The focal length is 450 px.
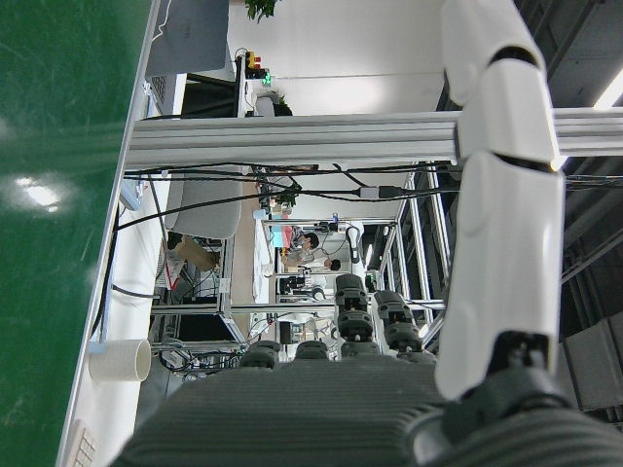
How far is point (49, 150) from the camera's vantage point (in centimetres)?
28.3

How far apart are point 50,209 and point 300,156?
1.087 ft

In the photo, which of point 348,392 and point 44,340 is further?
point 44,340

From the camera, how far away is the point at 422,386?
0.373ft

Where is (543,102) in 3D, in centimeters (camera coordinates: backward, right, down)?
(-10.7, 5.5, -3.2)

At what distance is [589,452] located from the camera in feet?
0.252

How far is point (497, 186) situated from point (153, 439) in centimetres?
9.2

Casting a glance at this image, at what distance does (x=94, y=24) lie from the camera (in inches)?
13.62

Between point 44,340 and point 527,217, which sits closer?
point 527,217

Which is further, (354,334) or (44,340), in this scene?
(44,340)

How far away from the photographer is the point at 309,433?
96mm

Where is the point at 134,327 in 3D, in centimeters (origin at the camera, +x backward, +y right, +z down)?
(-109.1, -43.0, 22.0)

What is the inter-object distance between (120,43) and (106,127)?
87 mm

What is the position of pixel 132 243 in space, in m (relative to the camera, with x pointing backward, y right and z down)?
(-1.090, -0.434, 0.018)

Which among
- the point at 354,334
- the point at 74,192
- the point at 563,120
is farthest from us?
the point at 563,120

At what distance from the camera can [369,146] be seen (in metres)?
0.568

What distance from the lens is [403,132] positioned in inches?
22.47

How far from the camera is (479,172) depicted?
105 millimetres

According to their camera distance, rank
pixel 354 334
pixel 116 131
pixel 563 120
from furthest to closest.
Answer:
pixel 563 120 → pixel 116 131 → pixel 354 334

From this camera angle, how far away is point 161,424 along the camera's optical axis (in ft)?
0.324

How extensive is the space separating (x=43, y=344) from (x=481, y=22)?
0.944 feet

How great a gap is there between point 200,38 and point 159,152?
0.782 m

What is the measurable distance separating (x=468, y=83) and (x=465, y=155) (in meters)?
0.020
